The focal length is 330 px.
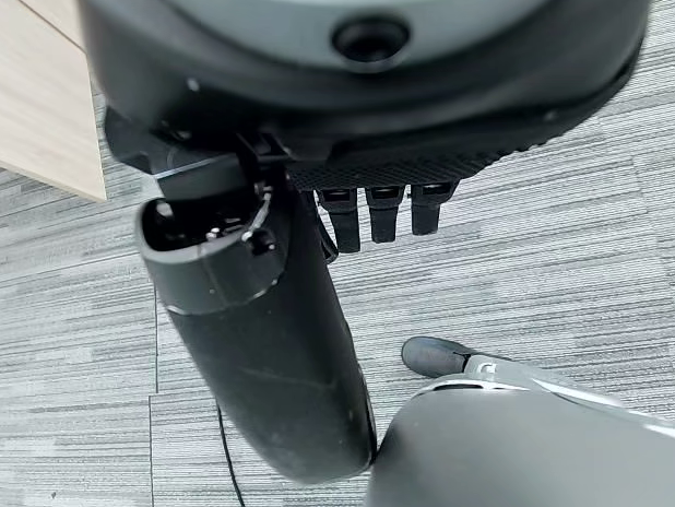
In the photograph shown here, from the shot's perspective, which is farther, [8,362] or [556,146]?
[8,362]

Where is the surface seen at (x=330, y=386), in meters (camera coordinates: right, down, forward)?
(-0.002, 0.034, 0.084)

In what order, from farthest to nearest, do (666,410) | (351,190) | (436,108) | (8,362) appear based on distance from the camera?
(8,362), (666,410), (351,190), (436,108)

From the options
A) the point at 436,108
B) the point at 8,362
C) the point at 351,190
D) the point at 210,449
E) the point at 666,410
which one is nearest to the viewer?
the point at 436,108

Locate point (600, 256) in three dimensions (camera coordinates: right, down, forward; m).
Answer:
(0.438, 0.005, 0.549)

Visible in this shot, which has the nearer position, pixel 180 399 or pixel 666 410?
pixel 666 410

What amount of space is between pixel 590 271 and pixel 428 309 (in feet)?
0.885

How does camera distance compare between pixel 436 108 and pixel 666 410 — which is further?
pixel 666 410

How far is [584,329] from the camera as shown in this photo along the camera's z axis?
1.753 feet

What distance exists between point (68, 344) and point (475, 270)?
3.081ft

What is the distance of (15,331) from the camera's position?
847 mm

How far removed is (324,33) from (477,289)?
0.602 metres

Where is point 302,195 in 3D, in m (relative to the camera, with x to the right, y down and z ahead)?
(-0.008, -0.014, 0.077)

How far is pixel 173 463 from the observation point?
2.195 feet

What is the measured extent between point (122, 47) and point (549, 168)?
0.693 meters

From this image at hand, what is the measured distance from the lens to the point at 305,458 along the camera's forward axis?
0.091 meters

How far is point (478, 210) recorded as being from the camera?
24.01 inches

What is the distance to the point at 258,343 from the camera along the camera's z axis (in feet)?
0.231

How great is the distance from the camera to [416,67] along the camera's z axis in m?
0.047

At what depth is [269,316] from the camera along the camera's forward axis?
2.69 inches

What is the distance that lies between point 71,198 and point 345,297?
790mm

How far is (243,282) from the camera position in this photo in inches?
2.48
